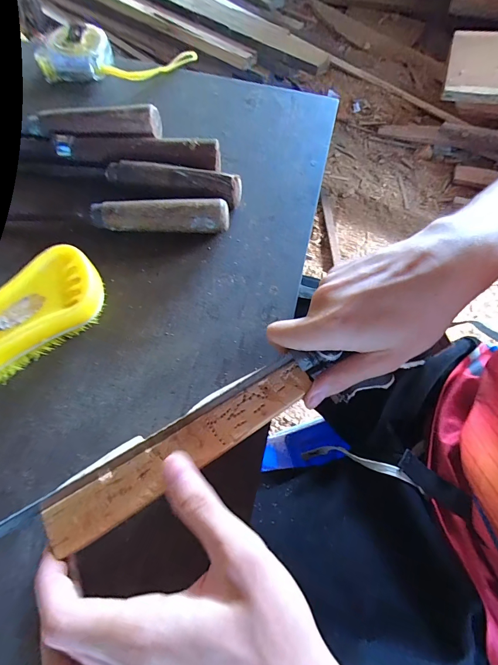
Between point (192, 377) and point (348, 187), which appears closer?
point (192, 377)

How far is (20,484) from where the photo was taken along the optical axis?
0.223 metres

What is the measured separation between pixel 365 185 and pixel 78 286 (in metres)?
1.395

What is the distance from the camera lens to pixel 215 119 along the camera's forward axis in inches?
14.44

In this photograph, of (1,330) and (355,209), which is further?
(355,209)

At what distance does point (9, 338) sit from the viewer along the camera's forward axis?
22.4cm

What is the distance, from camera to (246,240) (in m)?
0.307

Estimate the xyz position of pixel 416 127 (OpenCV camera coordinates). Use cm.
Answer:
(75.0, -91.5, 146.4)

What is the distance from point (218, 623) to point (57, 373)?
19.7 centimetres

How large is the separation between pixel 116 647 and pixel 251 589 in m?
0.063

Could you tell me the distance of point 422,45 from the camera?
151.8 cm

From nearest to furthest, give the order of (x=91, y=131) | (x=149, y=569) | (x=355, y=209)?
(x=149, y=569)
(x=91, y=131)
(x=355, y=209)

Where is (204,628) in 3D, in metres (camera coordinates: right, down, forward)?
(-0.019, 0.130, 0.144)

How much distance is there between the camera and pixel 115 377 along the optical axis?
254 millimetres

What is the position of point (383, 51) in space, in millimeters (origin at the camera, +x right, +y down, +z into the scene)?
(660, -1380, 1609)

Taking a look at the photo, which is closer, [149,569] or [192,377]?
[149,569]

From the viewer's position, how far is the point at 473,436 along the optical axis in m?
0.334

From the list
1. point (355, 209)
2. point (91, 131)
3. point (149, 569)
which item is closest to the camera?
point (149, 569)

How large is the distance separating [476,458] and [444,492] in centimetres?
6.3

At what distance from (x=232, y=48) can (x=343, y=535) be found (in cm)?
180.6

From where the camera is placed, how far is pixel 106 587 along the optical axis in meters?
0.190

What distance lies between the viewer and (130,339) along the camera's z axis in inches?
10.48

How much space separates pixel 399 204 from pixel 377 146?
32.1 centimetres
